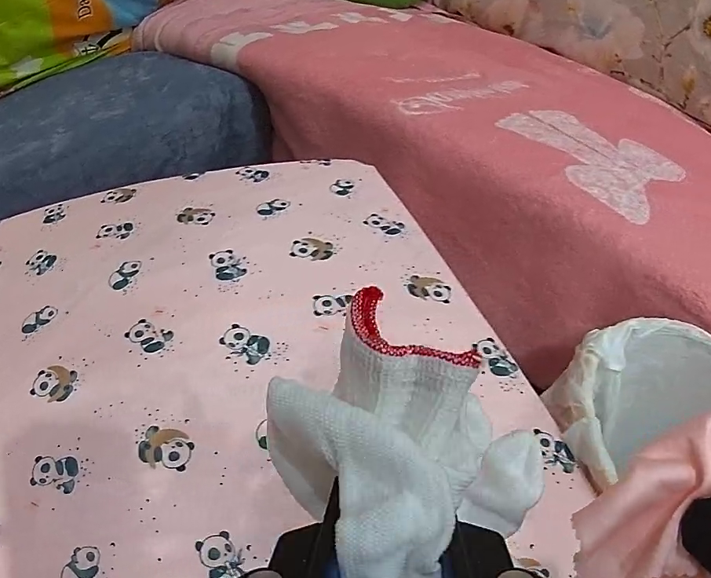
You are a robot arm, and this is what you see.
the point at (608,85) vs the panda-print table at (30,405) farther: point at (608,85)
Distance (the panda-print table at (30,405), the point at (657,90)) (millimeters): 1168
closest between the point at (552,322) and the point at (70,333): point at (70,333)
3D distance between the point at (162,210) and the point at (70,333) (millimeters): 155
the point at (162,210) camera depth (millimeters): 423
